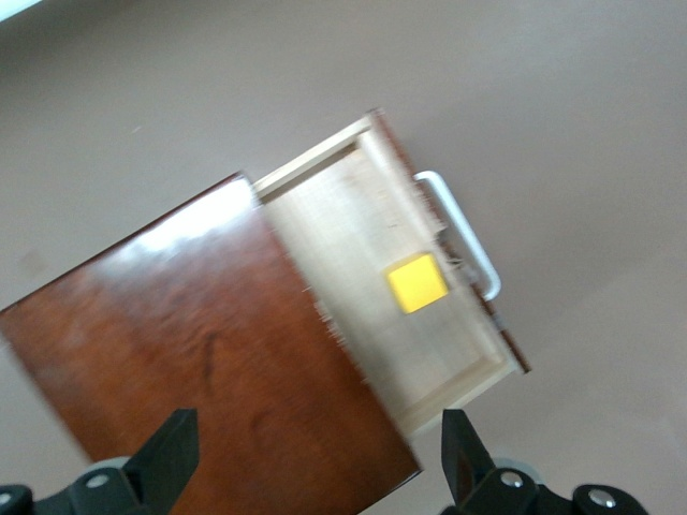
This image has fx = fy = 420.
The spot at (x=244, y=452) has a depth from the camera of 39.4 centimetres.
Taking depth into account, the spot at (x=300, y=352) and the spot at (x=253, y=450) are 10.4 centimetres apart.
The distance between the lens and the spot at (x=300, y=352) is 39.3 centimetres.
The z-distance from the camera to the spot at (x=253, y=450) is 39.5 centimetres.
